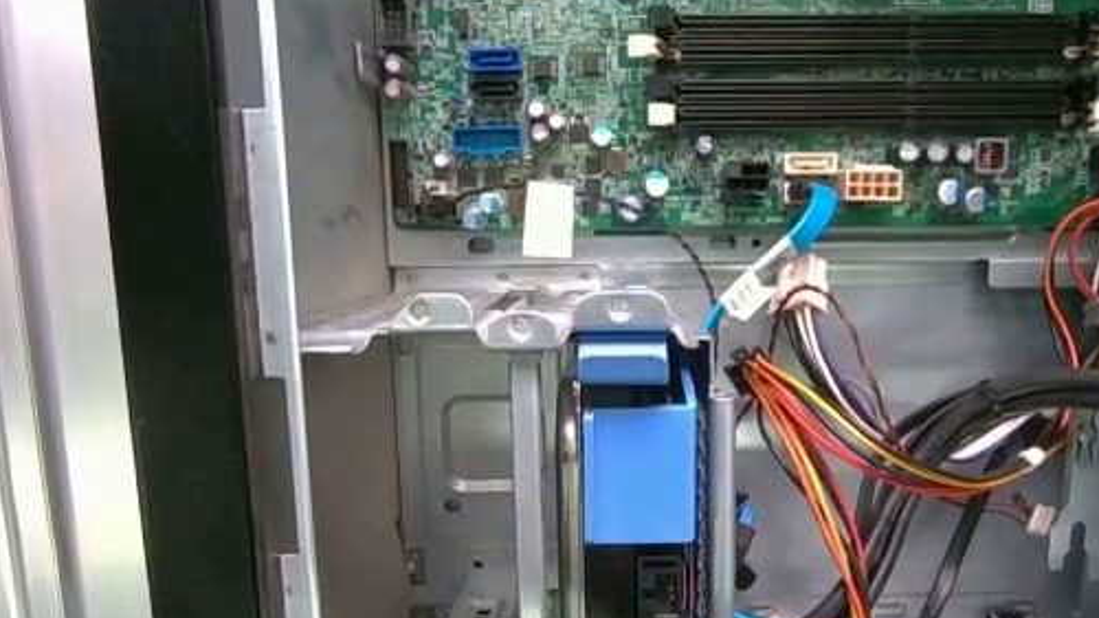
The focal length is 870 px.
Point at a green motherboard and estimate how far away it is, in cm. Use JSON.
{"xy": [689, 27], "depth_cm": 28.4}
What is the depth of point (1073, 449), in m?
0.267
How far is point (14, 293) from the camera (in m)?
0.319
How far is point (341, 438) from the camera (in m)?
0.256
